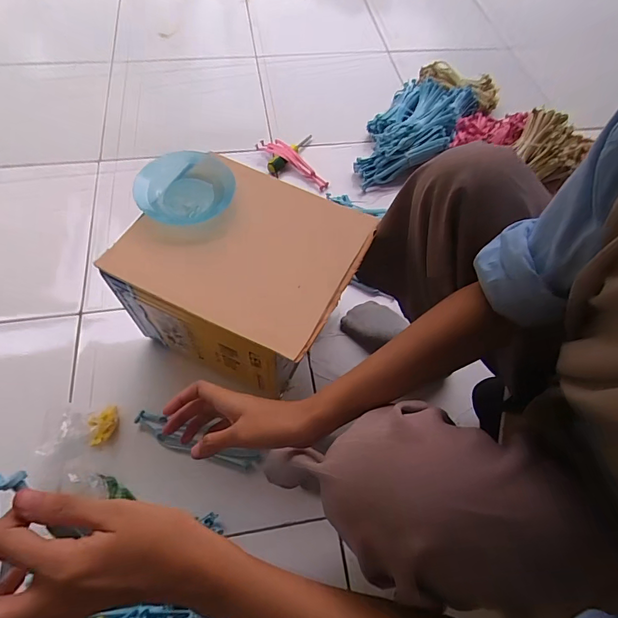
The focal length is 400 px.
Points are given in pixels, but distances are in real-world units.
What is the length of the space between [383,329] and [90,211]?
79.7 centimetres

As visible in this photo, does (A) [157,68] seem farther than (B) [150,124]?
No

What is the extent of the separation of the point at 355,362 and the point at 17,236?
0.953m

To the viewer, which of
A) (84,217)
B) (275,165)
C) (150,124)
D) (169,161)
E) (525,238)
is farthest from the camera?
(150,124)

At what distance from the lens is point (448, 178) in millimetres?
375

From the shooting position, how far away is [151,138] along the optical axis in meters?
1.340

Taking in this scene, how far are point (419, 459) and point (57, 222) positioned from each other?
3.629 ft

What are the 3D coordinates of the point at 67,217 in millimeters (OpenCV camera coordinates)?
(-612, -231, 1010)

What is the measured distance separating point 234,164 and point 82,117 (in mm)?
943

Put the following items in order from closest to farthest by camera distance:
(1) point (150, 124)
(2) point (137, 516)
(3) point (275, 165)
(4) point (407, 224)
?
(2) point (137, 516) → (4) point (407, 224) → (3) point (275, 165) → (1) point (150, 124)

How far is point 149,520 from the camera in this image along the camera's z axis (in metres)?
0.238

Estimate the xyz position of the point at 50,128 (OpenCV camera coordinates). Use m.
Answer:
(-0.776, -0.542, 1.198)

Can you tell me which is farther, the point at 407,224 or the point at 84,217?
the point at 84,217

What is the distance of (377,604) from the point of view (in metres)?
0.268

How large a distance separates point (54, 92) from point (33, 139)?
185 mm

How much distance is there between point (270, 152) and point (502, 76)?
1307 mm

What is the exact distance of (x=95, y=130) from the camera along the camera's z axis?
125.4cm

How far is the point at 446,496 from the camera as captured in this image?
0.241 metres

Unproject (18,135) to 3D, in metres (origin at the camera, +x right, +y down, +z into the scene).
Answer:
(-0.841, -0.502, 1.154)

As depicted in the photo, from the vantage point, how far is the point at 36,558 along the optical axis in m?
0.211

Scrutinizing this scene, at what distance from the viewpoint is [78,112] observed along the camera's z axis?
1.177m

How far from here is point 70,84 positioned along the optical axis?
108.1cm

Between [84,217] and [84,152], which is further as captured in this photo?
[84,152]
